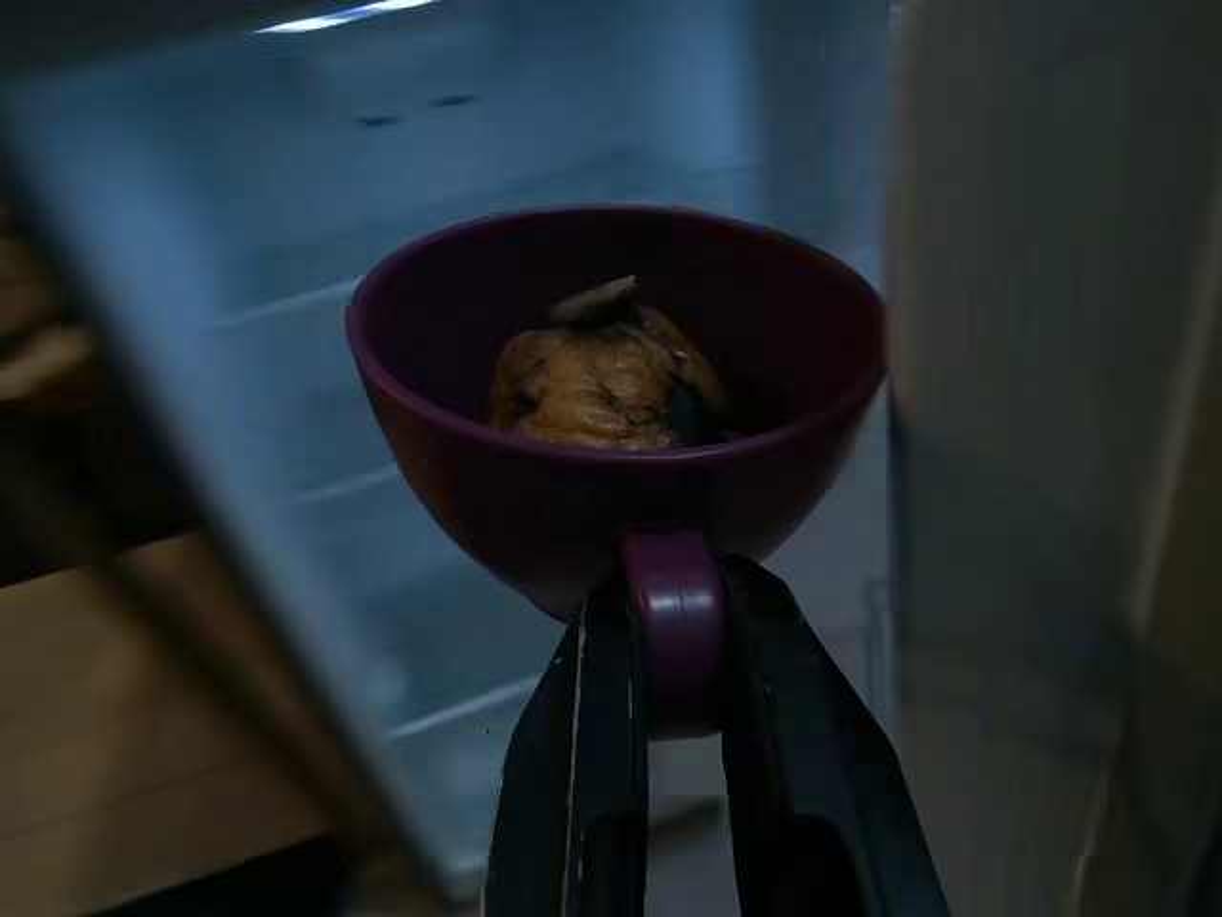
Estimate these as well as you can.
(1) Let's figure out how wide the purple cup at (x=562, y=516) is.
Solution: That'd be about 8.7 centimeters.
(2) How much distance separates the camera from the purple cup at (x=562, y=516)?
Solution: Roughly 10.7 centimeters from the viewpoint.
